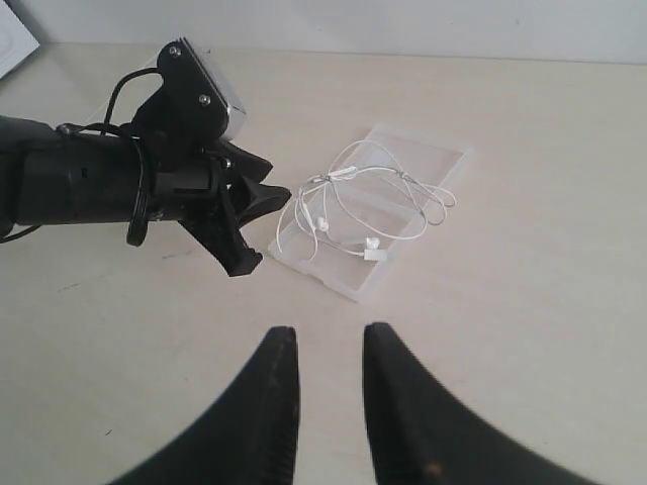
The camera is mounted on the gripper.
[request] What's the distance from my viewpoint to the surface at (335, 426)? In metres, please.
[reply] 0.36
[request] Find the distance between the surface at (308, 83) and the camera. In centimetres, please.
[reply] 66
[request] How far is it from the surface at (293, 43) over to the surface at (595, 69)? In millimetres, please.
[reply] 391
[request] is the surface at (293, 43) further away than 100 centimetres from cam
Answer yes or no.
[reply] No
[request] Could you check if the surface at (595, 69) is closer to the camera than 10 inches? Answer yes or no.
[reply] No
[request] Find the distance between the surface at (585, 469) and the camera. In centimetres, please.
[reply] 30
